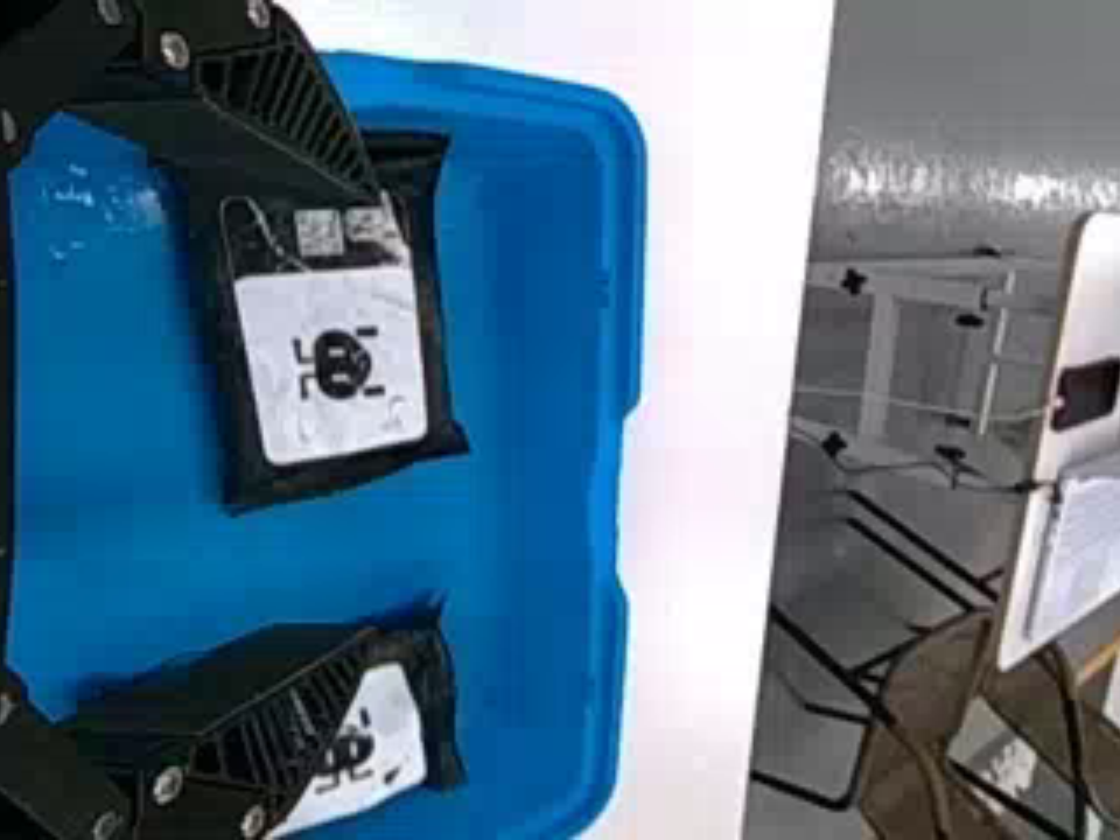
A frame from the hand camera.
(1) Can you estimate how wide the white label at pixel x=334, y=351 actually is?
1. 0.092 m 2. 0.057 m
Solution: 2
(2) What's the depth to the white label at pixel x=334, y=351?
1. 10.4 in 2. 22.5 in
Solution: 1
